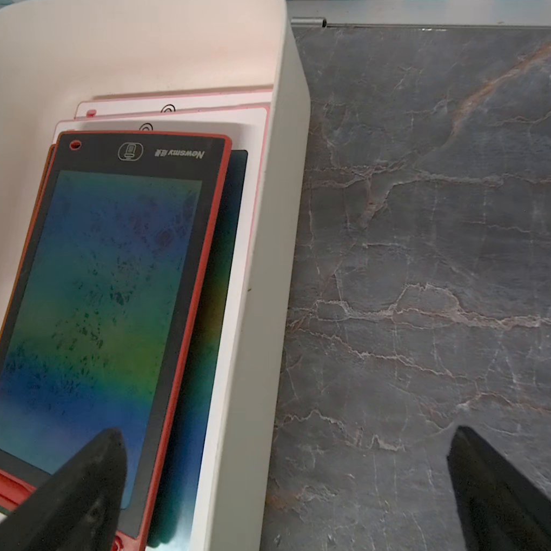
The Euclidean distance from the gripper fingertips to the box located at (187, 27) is 24 cm.
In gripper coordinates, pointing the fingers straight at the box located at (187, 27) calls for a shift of 7 cm to the left and 10 cm up.
